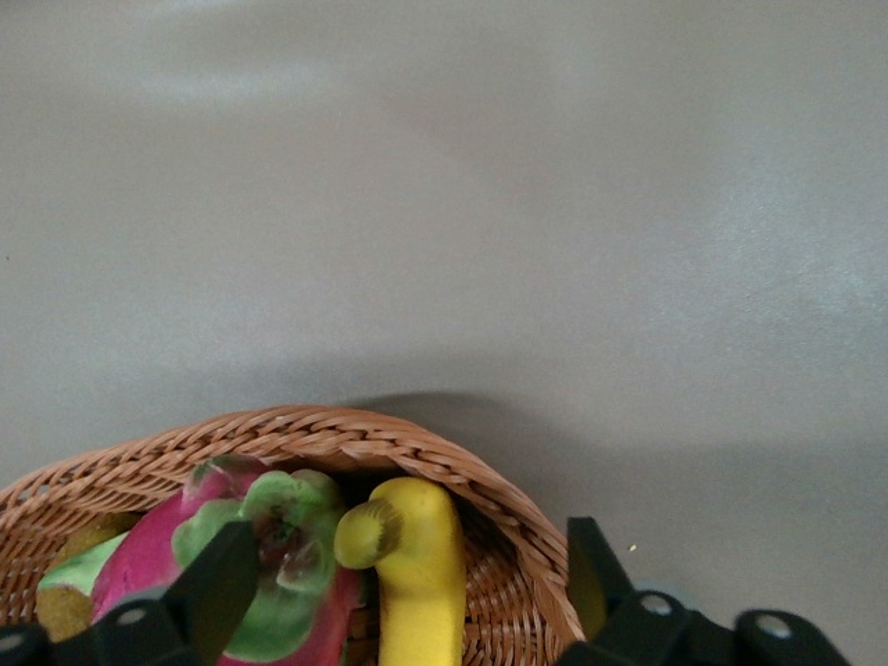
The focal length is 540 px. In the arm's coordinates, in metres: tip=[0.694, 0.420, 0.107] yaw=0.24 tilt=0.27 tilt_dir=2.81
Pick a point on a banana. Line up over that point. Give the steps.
Banana: at (405, 533)
Spot straight below the gripper: (440, 497)
Gap right in the picture ≈ -0.011 m
Gap up in the picture ≈ -0.010 m
Picture right, in the arm's axes = (cos(yaw), sin(yaw)) = (cos(0.24), sin(0.24)) = (0.971, 0.238)
Picture up, in the arm's axes = (-sin(yaw), cos(yaw)) = (-0.238, 0.971)
Move = gap right × picture right + gap up × picture up = -0.011 × (0.971, 0.238) + (-0.010) × (-0.238, 0.971) = (-0.008, -0.012) m
Goal = tip + move = (0.694, 0.420) + (-0.008, -0.012) = (0.686, 0.408) m
Distance to move = √((-0.008)² + (-0.012)²) = 0.014 m
Already lined up (within 0.02 m)? 0.014 < 0.02, so yes
